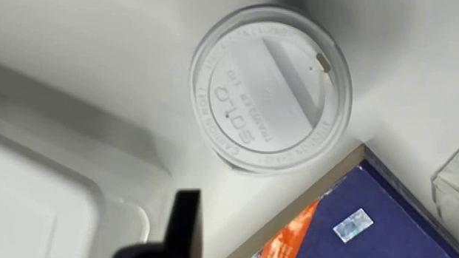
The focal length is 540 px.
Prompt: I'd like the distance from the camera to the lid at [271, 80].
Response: 27.8cm

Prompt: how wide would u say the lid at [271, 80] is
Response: 8.4cm

